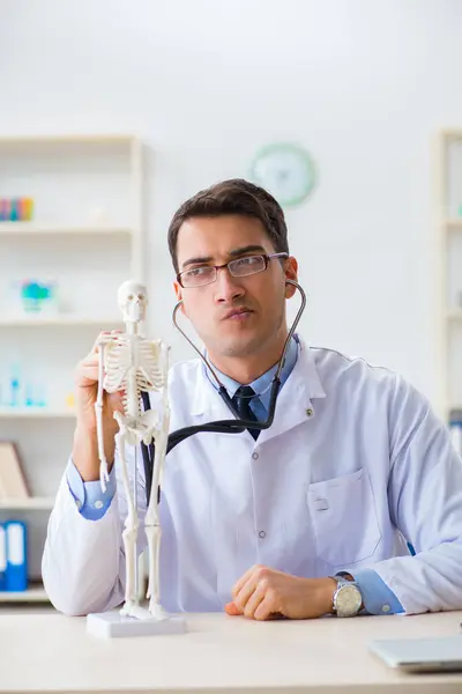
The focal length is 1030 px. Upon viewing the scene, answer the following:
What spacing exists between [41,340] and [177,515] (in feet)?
8.78

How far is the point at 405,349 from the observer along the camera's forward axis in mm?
4430

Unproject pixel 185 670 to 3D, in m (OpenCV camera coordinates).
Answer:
(-0.05, 0.36, 1.14)

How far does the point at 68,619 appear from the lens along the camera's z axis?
1.53 meters

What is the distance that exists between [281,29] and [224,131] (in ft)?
1.70

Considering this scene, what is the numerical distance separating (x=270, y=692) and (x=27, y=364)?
11.5 ft

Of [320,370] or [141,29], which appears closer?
[320,370]

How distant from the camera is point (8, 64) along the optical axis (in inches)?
177

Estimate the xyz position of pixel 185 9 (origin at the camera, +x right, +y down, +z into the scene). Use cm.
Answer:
(-20, -147, 452)

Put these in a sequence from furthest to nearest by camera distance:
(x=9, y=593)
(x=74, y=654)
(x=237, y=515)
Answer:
(x=9, y=593)
(x=237, y=515)
(x=74, y=654)

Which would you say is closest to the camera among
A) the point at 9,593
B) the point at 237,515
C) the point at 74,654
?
the point at 74,654

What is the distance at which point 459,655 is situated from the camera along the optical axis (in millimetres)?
1125

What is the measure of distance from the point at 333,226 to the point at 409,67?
77cm

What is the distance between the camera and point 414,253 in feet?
14.6

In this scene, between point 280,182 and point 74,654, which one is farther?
point 280,182

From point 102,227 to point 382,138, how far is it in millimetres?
1272

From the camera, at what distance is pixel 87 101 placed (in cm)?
450

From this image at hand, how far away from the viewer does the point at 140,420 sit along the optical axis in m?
1.43

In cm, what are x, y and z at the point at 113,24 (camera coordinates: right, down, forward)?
(-51, -141, 453)

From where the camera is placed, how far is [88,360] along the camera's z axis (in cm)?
151

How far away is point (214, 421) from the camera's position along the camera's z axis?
6.01ft

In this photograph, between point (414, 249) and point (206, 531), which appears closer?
point (206, 531)

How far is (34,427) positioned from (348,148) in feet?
5.94
